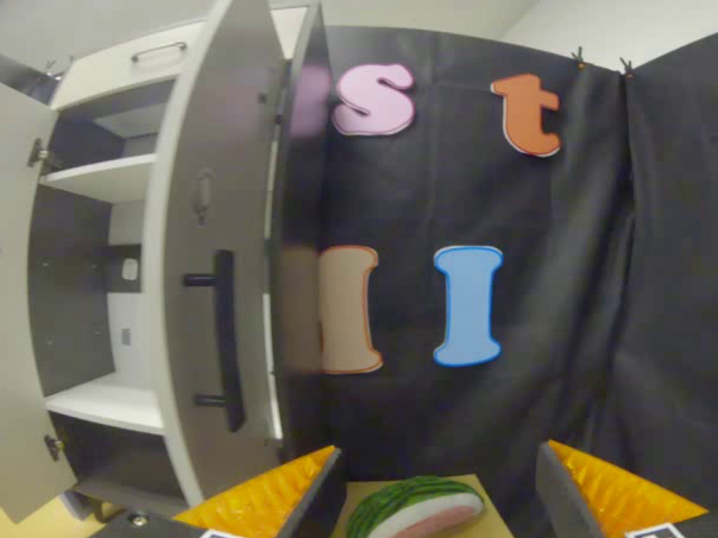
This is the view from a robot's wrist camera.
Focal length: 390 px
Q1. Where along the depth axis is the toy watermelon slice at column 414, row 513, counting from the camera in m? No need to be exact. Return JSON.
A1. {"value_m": 0.57}

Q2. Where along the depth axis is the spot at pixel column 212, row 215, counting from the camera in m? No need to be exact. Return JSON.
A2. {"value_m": 0.31}

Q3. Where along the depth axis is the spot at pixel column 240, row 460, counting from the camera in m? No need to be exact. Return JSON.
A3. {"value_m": 0.32}

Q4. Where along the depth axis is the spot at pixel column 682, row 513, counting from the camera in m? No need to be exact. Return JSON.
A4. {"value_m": 0.05}

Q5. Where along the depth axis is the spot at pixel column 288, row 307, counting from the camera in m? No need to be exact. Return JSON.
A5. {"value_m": 0.52}

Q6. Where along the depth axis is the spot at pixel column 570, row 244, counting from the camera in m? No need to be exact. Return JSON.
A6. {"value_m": 0.83}

